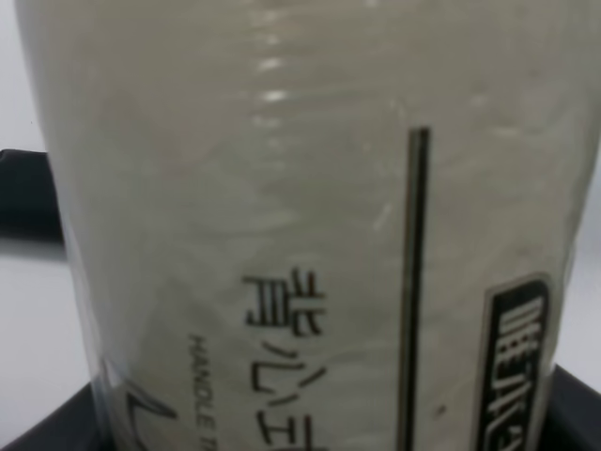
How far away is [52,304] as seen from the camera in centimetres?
40.7

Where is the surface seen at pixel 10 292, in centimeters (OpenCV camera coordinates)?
(-21.0, 4.7, 41.6)

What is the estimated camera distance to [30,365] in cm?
39.3

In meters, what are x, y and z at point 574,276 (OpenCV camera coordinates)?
(0.168, 0.031, 0.358)

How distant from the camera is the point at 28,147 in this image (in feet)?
1.496

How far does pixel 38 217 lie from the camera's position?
39.5 cm

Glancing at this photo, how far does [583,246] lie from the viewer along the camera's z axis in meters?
0.363

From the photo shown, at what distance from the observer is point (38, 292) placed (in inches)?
16.23

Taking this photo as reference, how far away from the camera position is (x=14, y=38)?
505 millimetres

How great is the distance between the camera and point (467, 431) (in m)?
0.077

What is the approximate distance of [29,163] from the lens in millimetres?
421

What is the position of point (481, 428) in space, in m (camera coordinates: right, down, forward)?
(0.024, 0.027, 0.077)
